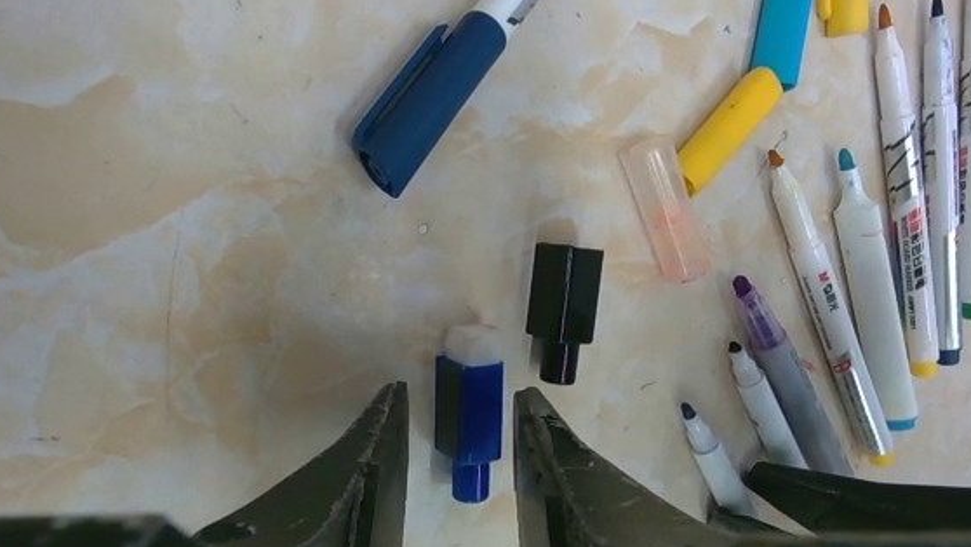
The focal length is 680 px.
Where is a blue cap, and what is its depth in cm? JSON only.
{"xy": [394, 138], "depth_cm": 13.3}
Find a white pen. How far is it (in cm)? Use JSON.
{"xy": [897, 108], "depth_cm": 22.1}
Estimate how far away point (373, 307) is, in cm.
14.8
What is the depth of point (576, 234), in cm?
17.2
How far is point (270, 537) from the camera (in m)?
0.072
